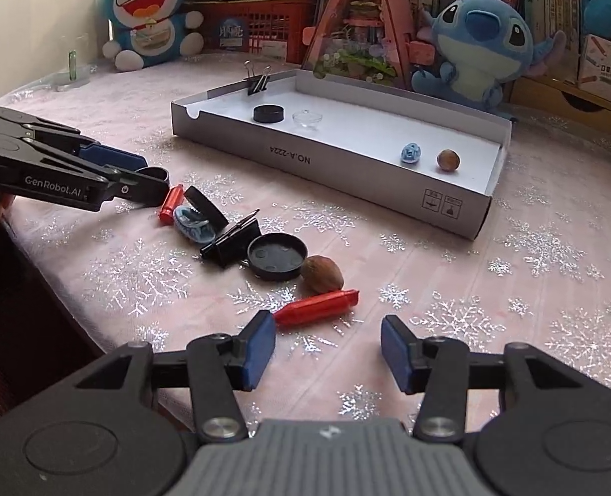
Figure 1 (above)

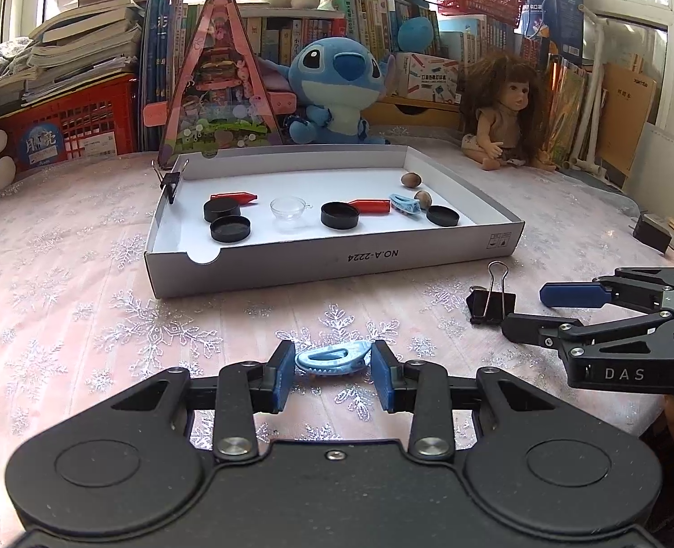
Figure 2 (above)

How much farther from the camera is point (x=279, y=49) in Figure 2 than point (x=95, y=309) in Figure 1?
0.326 metres
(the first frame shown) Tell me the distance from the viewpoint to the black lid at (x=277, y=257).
0.207 metres
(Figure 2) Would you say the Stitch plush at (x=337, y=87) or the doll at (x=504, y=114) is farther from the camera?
The doll
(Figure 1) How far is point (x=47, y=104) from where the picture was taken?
0.470 metres
